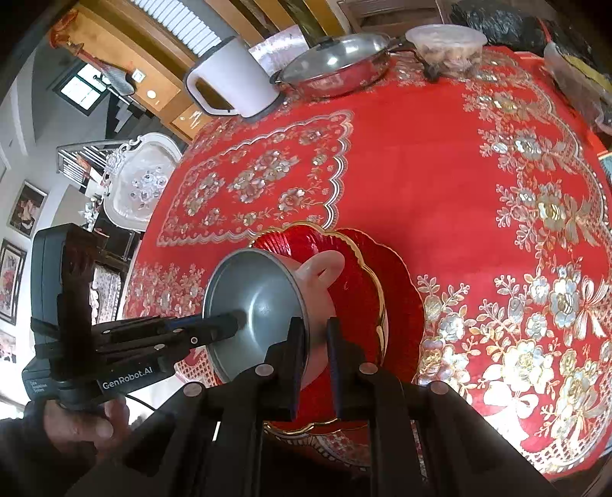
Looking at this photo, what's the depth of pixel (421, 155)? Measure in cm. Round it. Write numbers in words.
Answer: twenty-seven centimetres
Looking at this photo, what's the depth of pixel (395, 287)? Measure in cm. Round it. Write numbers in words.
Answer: nineteen centimetres
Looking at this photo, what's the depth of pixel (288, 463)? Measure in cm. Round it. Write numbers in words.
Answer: twenty-one centimetres
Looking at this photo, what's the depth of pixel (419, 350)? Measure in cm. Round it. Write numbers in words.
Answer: sixteen centimetres
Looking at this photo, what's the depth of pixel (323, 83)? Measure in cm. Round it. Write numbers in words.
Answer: thirty-six centimetres
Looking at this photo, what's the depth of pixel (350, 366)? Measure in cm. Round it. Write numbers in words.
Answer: eight centimetres
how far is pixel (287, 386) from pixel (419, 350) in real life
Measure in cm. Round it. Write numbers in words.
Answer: thirteen centimetres
